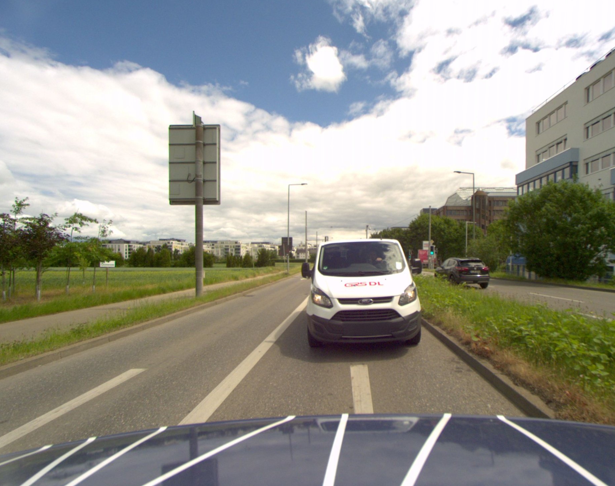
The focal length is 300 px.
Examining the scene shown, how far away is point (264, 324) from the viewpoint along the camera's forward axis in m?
8.27

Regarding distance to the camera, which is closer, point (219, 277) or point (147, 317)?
point (147, 317)

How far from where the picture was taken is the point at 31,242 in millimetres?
18014

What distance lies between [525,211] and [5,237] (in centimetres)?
3014

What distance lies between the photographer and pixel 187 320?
9226mm

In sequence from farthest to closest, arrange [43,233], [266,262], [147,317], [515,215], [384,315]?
[266,262] → [43,233] → [515,215] → [147,317] → [384,315]

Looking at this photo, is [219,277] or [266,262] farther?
[266,262]

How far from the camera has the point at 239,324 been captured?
8.32 metres

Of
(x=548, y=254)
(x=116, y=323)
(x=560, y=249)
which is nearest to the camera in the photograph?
(x=116, y=323)

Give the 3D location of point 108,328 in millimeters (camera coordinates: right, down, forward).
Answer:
(-4451, 1977, 7443)

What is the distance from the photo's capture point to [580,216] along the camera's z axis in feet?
46.8

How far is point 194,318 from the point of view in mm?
9604

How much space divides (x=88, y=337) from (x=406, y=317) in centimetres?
643

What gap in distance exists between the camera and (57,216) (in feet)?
73.2

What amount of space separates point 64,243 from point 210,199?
13650 mm

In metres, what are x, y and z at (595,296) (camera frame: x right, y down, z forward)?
(12.02, 2.19, 11.06)

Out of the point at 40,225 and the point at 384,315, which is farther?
the point at 40,225

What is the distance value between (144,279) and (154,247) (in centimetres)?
5006

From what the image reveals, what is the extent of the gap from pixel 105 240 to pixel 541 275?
28.0 m

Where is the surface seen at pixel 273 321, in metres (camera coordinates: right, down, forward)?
(-0.90, 2.21, 8.55)

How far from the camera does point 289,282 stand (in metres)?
22.7

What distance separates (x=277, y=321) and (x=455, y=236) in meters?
66.5

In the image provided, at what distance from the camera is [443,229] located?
2733 inches
